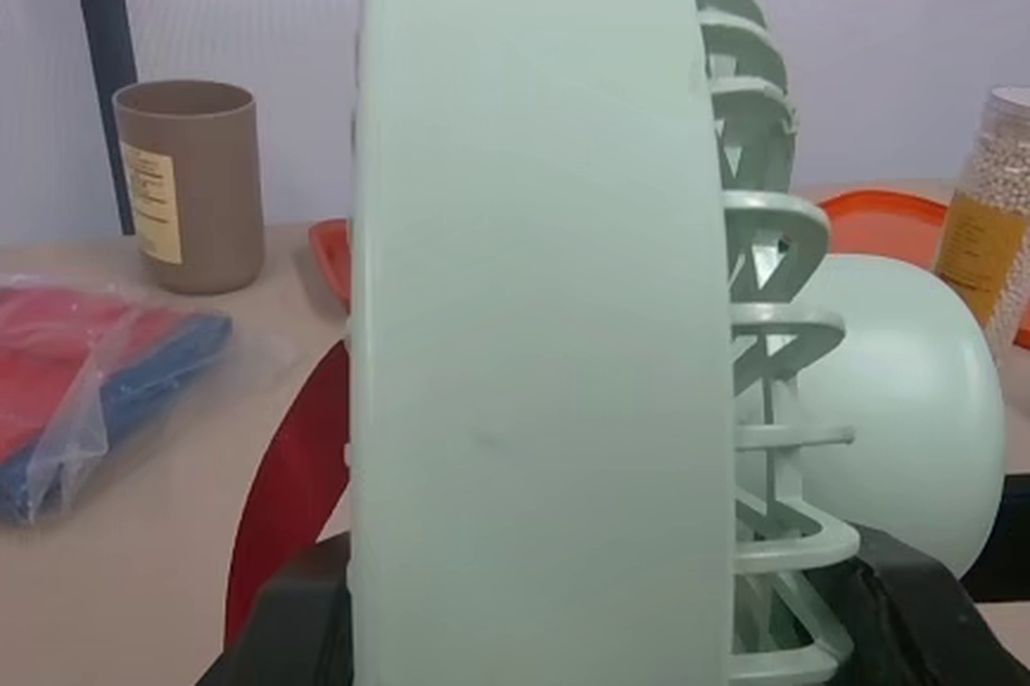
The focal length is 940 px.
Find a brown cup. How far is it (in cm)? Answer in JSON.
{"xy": [221, 243], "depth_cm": 54.9}
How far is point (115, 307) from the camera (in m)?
0.444
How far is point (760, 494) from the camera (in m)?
0.077
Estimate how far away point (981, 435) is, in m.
0.123
